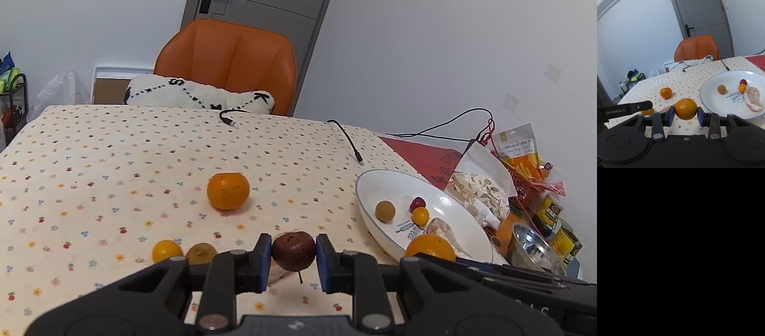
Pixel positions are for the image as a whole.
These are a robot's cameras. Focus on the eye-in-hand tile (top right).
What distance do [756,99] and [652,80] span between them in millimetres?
538

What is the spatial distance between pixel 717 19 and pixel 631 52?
70.67 inches

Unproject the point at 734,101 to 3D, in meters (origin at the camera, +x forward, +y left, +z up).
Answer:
(0.219, -0.139, -0.046)

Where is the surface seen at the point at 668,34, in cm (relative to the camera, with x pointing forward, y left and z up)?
(157.7, 23.5, 88.4)

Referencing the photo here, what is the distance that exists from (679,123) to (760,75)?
0.271 meters

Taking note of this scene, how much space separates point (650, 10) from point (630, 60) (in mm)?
1098

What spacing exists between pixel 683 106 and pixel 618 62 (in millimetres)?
2353

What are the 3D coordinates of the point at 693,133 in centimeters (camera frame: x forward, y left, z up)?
(18.9, -2.6, -10.7)

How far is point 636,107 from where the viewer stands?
0.462 feet

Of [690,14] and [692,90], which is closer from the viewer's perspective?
[692,90]

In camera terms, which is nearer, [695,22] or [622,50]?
[695,22]

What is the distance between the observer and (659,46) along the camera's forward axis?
1.687 m

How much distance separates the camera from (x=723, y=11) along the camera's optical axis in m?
1.246

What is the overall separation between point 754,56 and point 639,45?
1884 millimetres

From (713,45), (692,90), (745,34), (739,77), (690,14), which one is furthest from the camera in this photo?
(690,14)

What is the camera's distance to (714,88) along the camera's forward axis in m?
0.279

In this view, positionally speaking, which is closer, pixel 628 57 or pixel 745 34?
pixel 745 34

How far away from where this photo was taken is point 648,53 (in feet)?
5.775

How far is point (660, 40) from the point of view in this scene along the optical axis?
5.374ft

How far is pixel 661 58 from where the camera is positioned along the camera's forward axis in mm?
1797

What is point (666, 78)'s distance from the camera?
52.5cm

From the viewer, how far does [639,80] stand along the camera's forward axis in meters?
1.813

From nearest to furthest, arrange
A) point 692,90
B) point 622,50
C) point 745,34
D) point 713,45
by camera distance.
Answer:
point 692,90 < point 713,45 < point 745,34 < point 622,50
